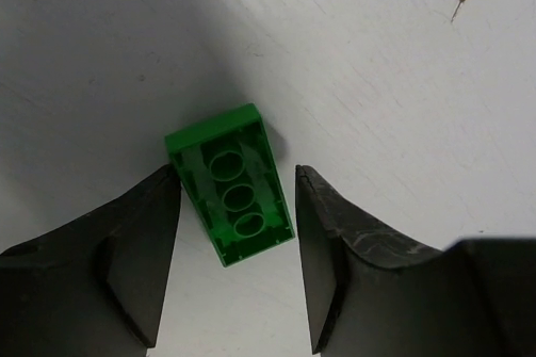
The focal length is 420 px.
Operator: Would you mind estimating how wide the green lego is? A rough figure will do. Tell me briefly.
Robot: Close to 3 cm.
Operator: How far does the camera sit from the green lego? A rough figure will do. Tell me briefly.
Robot: Estimated at 14 cm.
